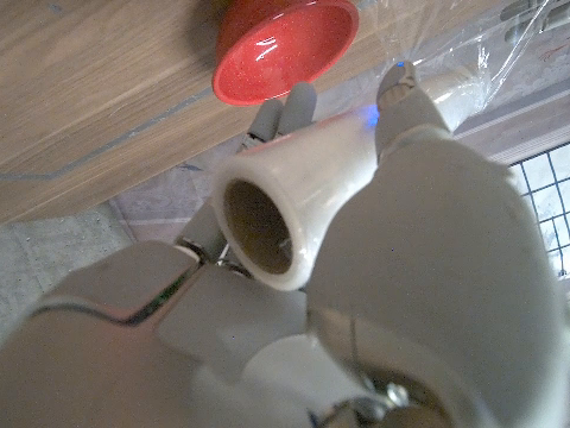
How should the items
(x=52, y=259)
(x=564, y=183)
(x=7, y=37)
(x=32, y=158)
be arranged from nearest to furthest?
(x=7, y=37)
(x=32, y=158)
(x=564, y=183)
(x=52, y=259)

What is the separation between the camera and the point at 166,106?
38.7cm

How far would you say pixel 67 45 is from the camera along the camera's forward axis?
0.23 m

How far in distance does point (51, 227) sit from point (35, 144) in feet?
1.36

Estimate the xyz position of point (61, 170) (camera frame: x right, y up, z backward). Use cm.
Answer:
(-35.6, 6.3, -44.2)

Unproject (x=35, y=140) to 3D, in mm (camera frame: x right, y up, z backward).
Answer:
(-302, 81, -338)

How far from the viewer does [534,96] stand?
0.55 metres

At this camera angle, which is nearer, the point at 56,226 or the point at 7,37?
the point at 7,37

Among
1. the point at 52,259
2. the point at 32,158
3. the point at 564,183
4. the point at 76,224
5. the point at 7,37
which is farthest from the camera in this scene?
the point at 76,224

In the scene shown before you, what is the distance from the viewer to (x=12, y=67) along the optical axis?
23.0cm

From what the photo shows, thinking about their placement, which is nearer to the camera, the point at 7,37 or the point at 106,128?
the point at 7,37

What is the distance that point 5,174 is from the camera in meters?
0.38

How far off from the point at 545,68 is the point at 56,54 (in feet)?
2.72

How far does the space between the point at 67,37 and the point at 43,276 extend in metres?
0.58

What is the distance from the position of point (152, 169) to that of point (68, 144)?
0.831ft

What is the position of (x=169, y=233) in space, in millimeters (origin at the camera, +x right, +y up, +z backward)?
(-306, -49, -717)

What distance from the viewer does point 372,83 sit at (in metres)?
0.60

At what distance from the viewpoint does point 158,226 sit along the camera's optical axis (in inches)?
28.28

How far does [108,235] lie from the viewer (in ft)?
2.64

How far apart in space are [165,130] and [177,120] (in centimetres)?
3.3

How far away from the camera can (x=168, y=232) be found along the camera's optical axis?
71.7 centimetres

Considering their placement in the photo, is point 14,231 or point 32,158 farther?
point 14,231

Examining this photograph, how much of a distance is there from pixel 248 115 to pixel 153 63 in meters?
0.28
